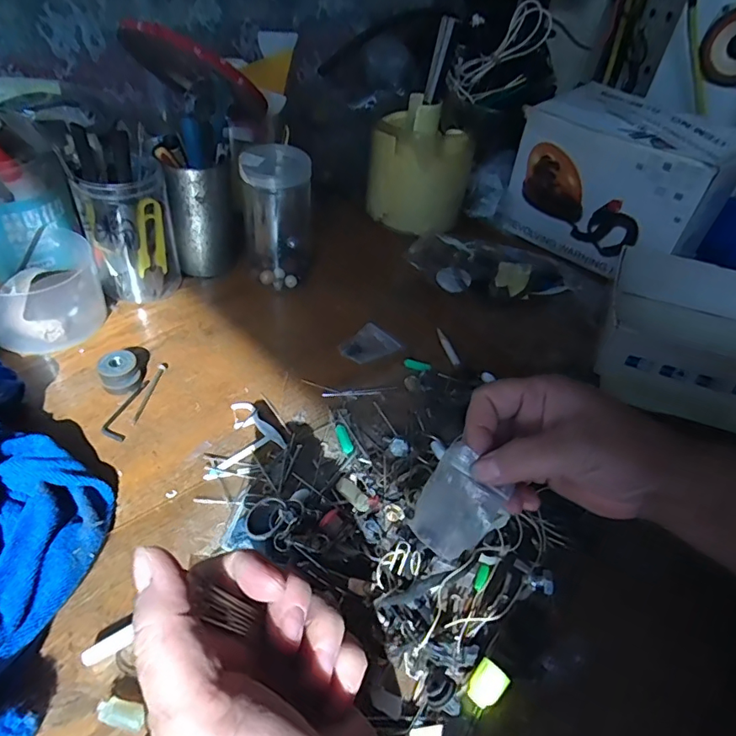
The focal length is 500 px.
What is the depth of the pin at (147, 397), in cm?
39.6
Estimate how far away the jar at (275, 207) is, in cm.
48.7
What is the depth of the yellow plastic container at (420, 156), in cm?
60.4
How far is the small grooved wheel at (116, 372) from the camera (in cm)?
39.9
